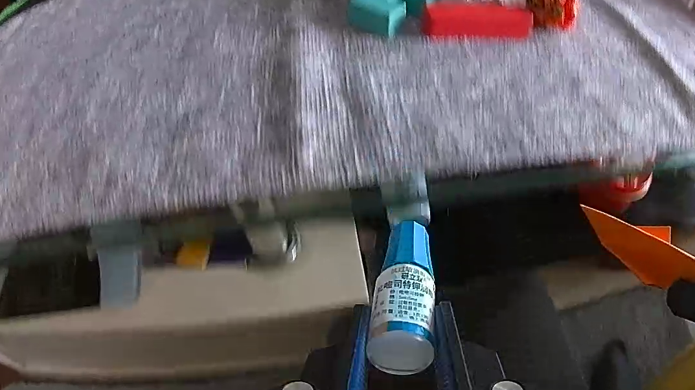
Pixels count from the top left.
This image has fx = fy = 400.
**If the red block seen at 480,19 were shoved to the left across the picture, would it head toward the edge or the middle?**
the middle

**Which side, right or left, should the arm veer to deliberately nudge the red block seen at 480,19?**
right

**A helper must lay a rope straight from the camera to one object. Which requires the shortest rope, the red block seen at 480,19 or the small blue bottle seen at 401,346?**
the small blue bottle

